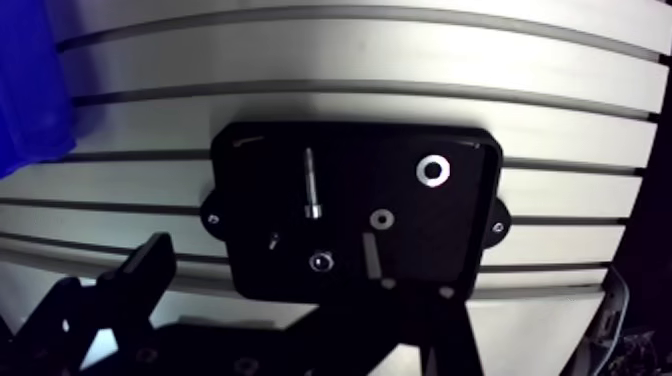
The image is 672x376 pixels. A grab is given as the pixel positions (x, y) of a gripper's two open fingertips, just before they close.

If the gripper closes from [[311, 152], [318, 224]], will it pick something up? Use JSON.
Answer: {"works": false, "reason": "finger_hits_object"}

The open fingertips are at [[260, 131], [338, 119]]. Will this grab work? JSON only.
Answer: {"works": false, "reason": "misses"}

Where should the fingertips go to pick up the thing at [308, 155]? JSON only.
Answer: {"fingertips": [[275, 188], [354, 191]]}

